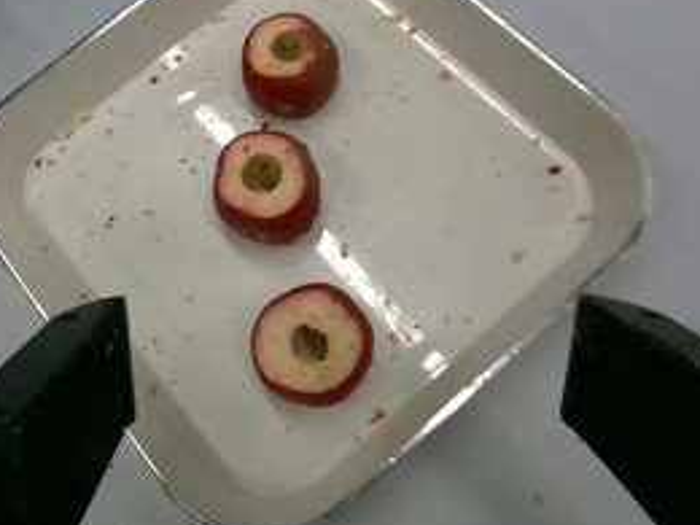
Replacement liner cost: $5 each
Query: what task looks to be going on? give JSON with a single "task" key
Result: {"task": "handling cored, red-skinned fruit pieces with a gripper"}
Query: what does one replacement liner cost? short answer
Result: $5
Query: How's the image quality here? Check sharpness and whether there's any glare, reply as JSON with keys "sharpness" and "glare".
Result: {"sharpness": "slightly soft", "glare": true}
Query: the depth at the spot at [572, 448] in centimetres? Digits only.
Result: 15.4
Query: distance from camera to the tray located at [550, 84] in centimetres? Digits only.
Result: 16.9
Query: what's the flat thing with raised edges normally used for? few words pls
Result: holding or carrying items
